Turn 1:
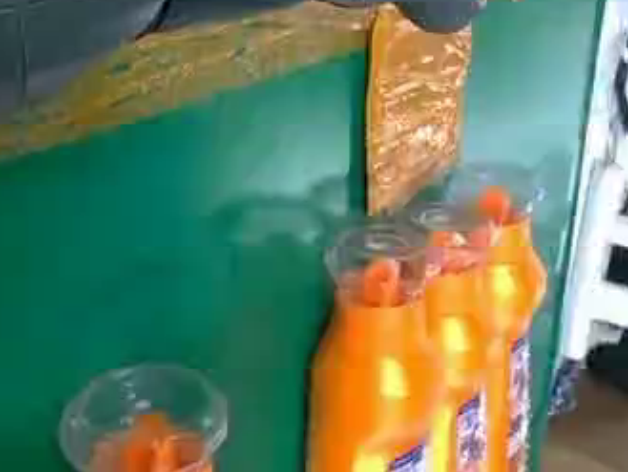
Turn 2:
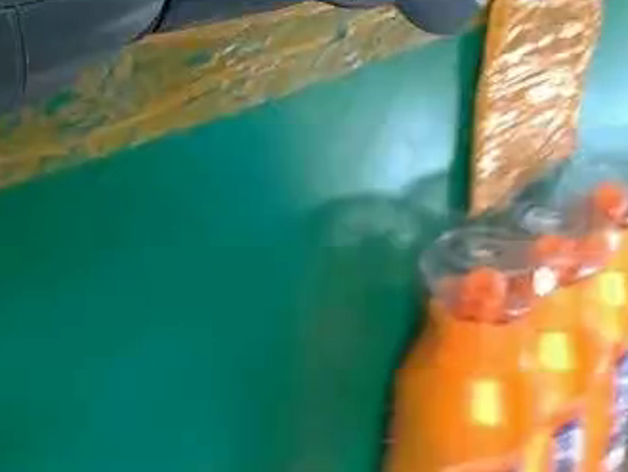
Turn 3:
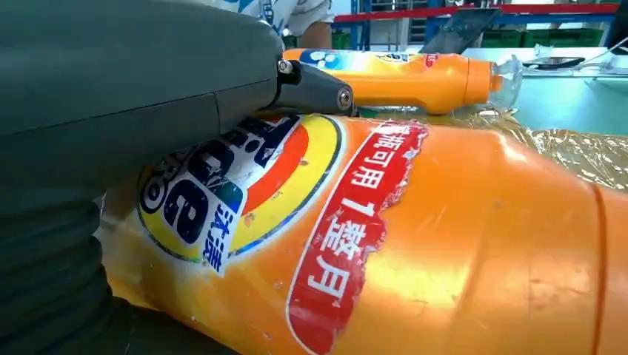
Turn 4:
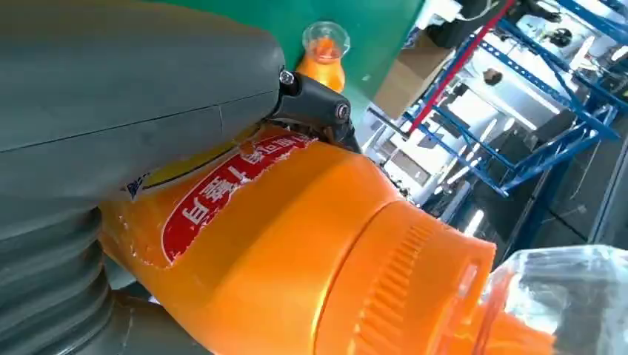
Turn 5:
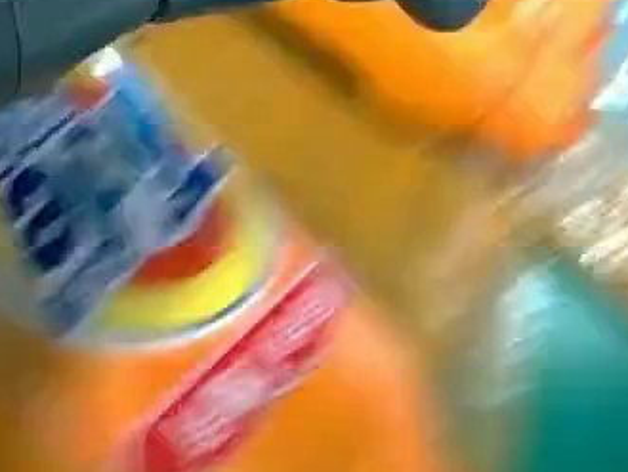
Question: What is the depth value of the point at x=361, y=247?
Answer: about 297 mm

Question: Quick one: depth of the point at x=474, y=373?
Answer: about 293 mm

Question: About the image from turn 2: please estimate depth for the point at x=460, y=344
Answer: about 408 mm

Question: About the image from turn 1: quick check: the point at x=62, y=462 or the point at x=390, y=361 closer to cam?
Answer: the point at x=62, y=462

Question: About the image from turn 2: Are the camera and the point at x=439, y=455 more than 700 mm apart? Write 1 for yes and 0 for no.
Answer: 0

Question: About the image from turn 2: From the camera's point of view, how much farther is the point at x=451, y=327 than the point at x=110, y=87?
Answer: about 174 mm

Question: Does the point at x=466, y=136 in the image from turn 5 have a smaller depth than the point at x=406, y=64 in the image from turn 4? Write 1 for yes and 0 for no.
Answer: 1

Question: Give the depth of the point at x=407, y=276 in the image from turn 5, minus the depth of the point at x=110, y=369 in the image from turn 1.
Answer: -46 mm

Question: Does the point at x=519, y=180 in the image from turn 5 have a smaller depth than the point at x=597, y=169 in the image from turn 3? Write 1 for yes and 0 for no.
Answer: 0

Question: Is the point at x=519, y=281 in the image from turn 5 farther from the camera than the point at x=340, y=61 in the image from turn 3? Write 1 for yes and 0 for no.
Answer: 0

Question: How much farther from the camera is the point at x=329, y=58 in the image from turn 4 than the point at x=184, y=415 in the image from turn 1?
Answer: 92 mm

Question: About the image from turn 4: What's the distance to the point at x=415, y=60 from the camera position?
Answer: about 927 mm

